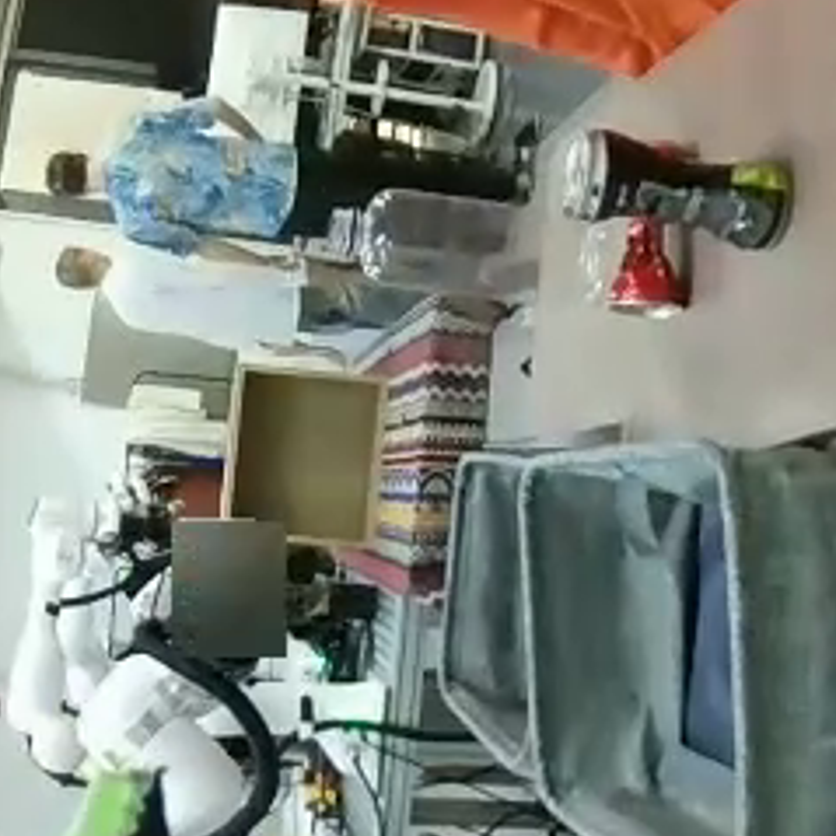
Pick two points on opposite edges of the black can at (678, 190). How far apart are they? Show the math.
Actual size ≈ 13.6 cm
Edge pixels: (564, 170), (791, 211)
Apparent size = √((791 - 564)² + (211 - 170)²) = 231 px
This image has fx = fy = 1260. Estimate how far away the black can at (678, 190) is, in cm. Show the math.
Distance from the camera = focal length × actual size / apparent size = 1260 × 13.6 / 231 = 74.2 cm
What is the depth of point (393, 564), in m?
2.491
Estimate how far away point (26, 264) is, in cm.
571.4
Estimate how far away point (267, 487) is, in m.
2.827
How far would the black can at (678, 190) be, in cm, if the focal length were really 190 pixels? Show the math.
Distance from the camera = focal length × actual size / apparent size = 190 × 13.6 / 231 = 11.2 cm
